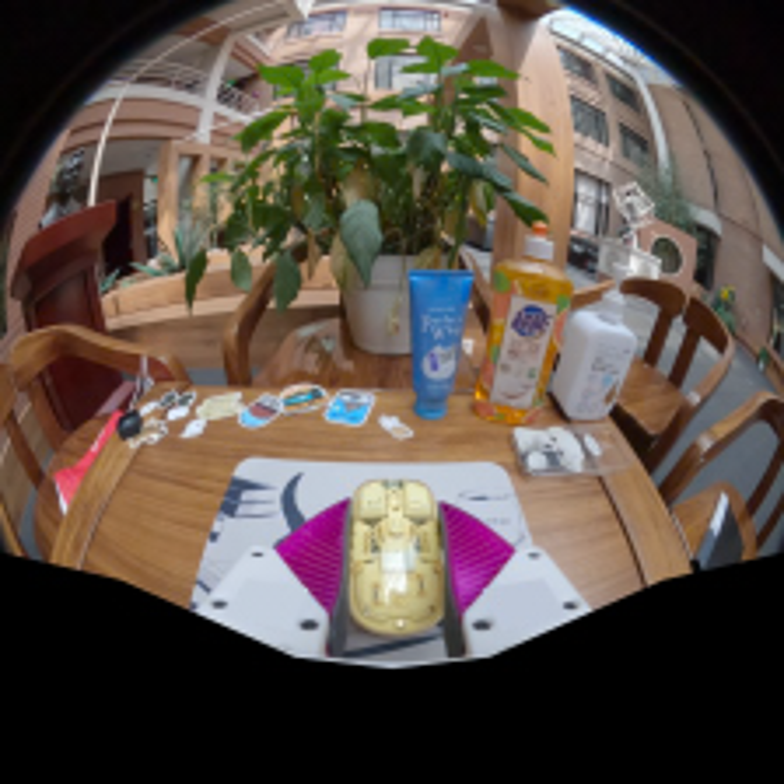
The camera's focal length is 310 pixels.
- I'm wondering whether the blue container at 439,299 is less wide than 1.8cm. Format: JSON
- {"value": false}
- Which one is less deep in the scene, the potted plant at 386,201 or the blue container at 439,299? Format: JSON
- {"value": "blue container"}
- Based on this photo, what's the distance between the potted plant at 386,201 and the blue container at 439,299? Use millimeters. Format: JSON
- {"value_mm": 543}
